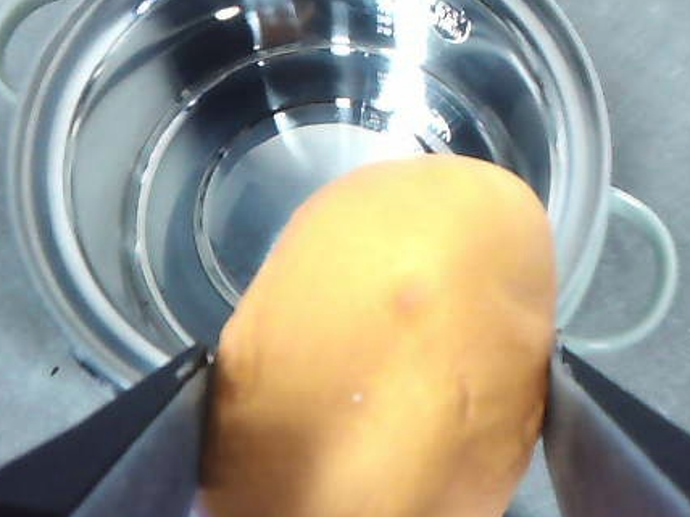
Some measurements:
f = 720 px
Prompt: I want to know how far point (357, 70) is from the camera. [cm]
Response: around 37.9 cm

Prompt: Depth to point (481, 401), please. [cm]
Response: around 11.8 cm

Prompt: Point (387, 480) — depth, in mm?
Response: around 110 mm

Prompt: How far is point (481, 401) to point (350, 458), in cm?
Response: around 2.3 cm

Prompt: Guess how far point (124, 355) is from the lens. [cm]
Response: around 27.0 cm

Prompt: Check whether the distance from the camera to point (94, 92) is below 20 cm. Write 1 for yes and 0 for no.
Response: 0

